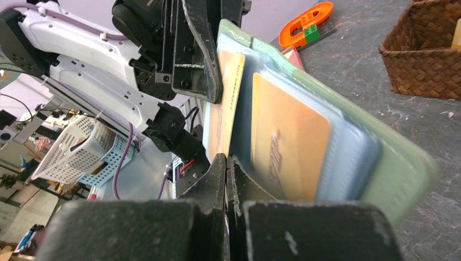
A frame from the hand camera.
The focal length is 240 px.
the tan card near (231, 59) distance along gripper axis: 43mm
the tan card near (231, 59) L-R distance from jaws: right: 3mm
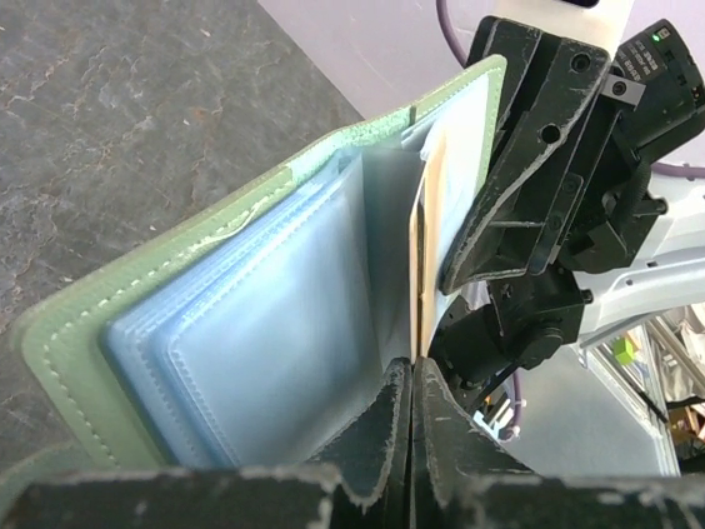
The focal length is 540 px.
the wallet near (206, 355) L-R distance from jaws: left: 35mm
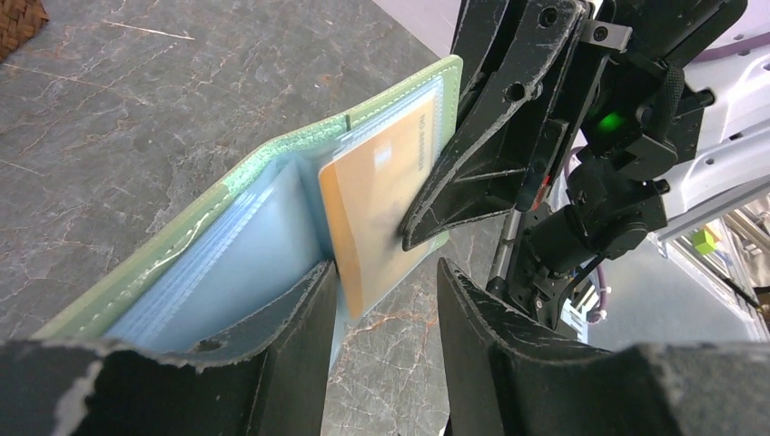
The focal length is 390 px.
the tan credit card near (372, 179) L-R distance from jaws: left: 4mm
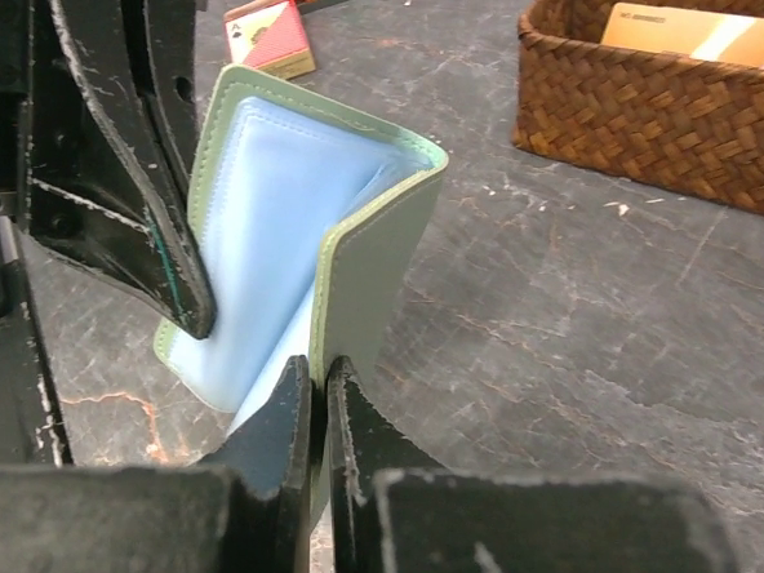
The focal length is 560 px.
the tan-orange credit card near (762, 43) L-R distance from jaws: right: 235mm
